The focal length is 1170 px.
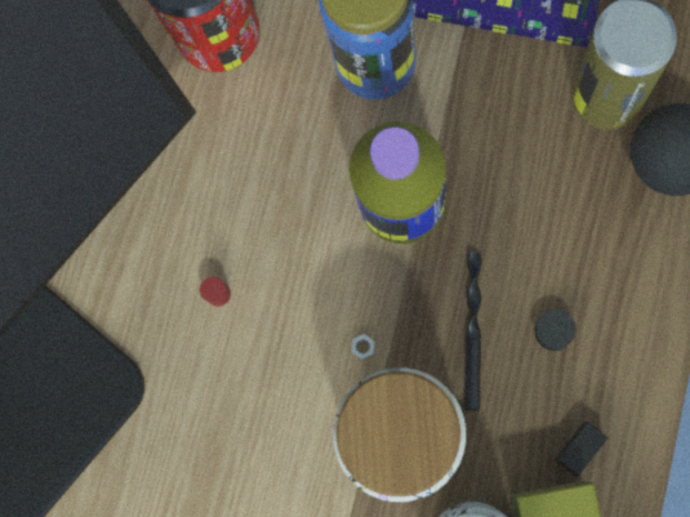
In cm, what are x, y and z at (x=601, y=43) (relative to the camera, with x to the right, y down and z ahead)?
(16.5, -13.9, 75.3)

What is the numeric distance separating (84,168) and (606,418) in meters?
0.407

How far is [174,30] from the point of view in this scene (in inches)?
32.68

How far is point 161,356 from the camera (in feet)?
2.887

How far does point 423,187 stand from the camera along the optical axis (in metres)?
0.766

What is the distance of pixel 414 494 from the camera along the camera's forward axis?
27.79 inches

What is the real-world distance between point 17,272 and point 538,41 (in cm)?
42.2

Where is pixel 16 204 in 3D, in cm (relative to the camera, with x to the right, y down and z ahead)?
(-18.6, -3.1, 67.5)

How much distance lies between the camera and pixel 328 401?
2.835 feet

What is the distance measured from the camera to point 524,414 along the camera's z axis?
849 mm

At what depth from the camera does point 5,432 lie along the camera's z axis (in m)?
0.870

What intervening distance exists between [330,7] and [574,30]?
22.2cm

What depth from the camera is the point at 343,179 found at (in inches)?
35.10

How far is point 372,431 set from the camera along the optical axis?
2.339 ft

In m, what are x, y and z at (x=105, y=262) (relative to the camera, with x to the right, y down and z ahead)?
(-0.181, 0.003, 0.896)
